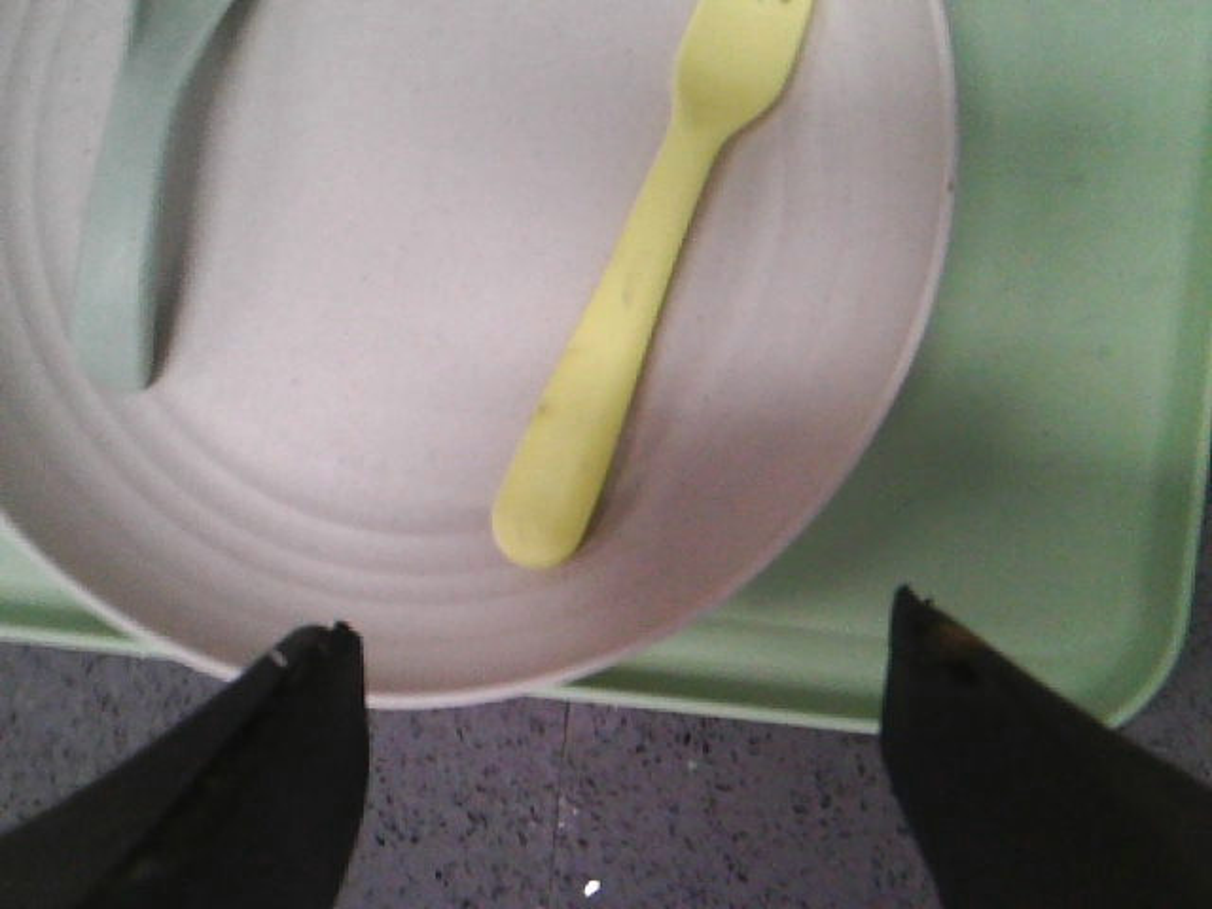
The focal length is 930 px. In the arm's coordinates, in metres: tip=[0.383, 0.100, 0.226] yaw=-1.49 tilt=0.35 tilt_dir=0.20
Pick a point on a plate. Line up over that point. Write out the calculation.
Plate: at (402, 188)
Where the gripper would land: (638, 573)
Gap right in the picture: about -0.055 m
Gap up in the picture: about 0.091 m
Picture right, in the arm's axes = (cos(yaw), sin(yaw)) = (cos(-1.49), sin(-1.49)) = (0.081, -0.997)
Picture up, in the arm's axes = (-sin(yaw), cos(yaw)) = (0.997, 0.081)
Move = gap right * picture right + gap up * picture up = -0.055 * (0.081, -0.997) + 0.091 * (0.997, 0.081) = (0.086, 0.062) m
Target = tip + move = (0.383, 0.100) + (0.086, 0.062) = (0.469, 0.162) m
Length of the move = sqrt(0.086^2 + 0.062^2) = 0.106 m
Lined up already (within 0.02 m)? 0.106 >= 0.02, so no
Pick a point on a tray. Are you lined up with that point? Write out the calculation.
Tray: at (1029, 481)
Where the gripper would land: (638, 573)
Gap right in the picture: about 0.093 m
Gap up in the picture: about 0.017 m
Picture right, in the arm's axes = (cos(yaw), sin(yaw)) = (cos(-1.49), sin(-1.49)) = (0.081, -0.997)
Picture up, in the arm's axes = (-sin(yaw), cos(yaw)) = (0.997, 0.081)
Move = gap right * picture right + gap up * picture up = 0.093 * (0.081, -0.997) + 0.017 * (0.997, 0.081) = (0.024, -0.091) m
Target = tip + move = (0.383, 0.100) + (0.024, -0.091) = (0.407, 0.009) m
Length of the move = sqrt(0.024^2 + (-0.091)^2) = 0.094 m
Lined up (within 0.02 m)? 0.094 >= 0.02, so no
